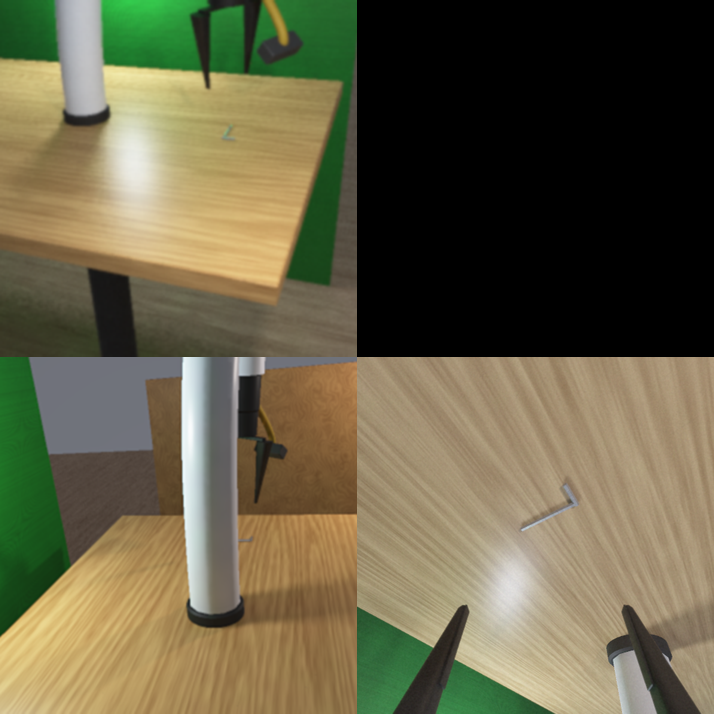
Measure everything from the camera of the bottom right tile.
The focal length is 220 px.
[request] Give me the depth of the hex key located at (557, 511).
[1] 0.185 m
[2] 0.102 m
[reply] 1
[request] More than 0.1 m between the camera and the spot at pixel (693, 548)?
[1] Yes
[2] No
[reply] 1
[request] Give me the depth of the spot at pixel (440, 550).
[1] 0.037 m
[2] 0.069 m
[3] 0.232 m
[4] 0.126 m
[reply] 3
